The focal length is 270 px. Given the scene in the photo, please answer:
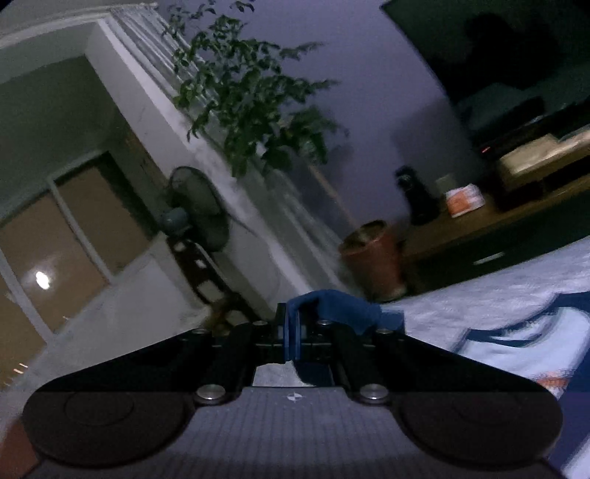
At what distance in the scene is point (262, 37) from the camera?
3.278ft

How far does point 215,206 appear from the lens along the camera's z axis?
3.526ft

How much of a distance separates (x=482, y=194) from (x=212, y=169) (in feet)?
3.534

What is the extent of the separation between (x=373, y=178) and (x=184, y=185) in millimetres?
844

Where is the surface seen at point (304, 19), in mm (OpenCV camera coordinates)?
(41, -1023, 898)

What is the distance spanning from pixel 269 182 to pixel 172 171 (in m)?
0.489

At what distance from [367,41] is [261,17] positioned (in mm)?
530

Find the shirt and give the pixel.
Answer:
[516,332]

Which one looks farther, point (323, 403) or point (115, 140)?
point (115, 140)

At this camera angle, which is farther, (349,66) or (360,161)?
(360,161)

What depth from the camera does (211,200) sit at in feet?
3.532

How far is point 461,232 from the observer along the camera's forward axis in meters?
0.758

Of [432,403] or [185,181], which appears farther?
[185,181]

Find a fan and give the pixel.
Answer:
(199, 210)

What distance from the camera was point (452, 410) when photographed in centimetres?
4.6

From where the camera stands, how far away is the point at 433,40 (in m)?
0.543

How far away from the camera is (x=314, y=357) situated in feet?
0.290

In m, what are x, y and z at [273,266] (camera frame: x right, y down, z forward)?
(-0.089, 0.073, 1.101)

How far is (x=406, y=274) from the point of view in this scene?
93.4 cm
